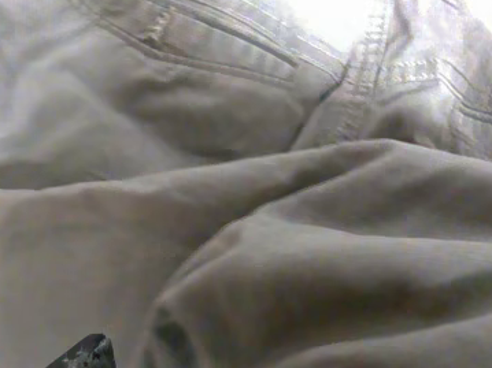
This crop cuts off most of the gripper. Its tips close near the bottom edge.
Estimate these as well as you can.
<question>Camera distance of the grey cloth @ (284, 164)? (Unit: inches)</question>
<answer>7.8 in</answer>
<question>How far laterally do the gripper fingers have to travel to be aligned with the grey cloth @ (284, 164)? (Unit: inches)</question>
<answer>right: 0.9 in</answer>
